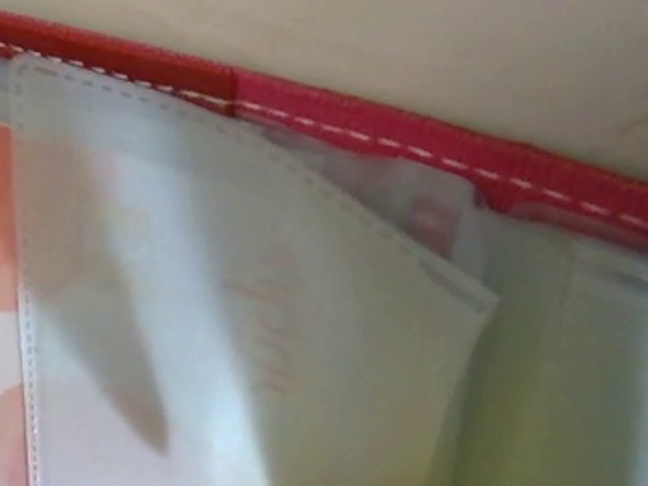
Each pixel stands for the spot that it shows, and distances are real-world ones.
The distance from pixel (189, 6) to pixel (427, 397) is 46 millimetres.
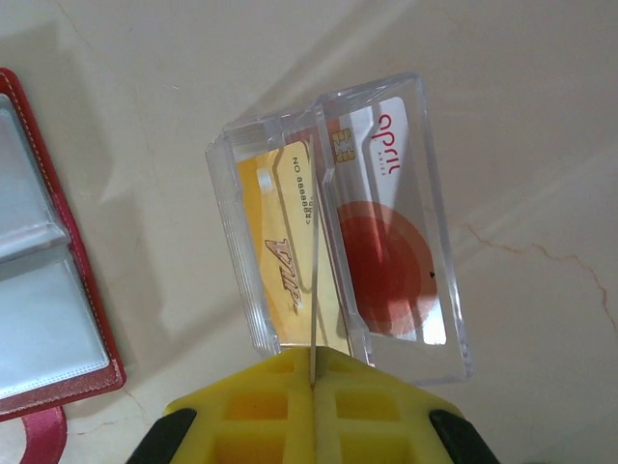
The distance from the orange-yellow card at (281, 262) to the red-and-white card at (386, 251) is 44 millimetres.
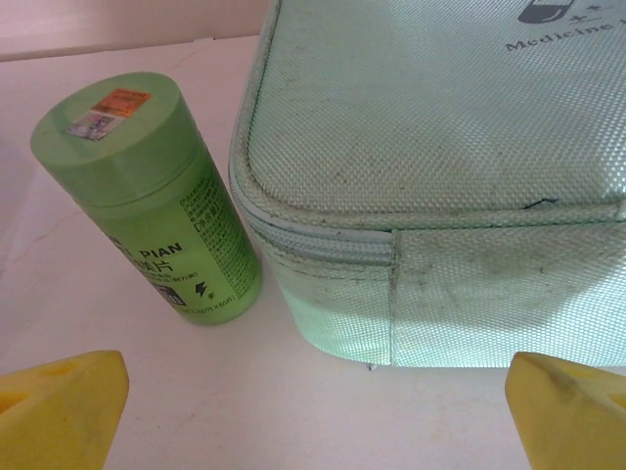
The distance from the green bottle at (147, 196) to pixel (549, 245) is 117 millimetres.
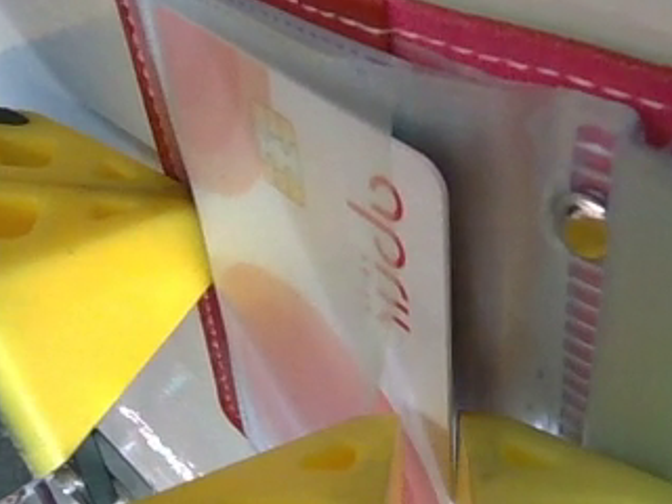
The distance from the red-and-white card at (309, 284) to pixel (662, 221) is 53 millimetres.
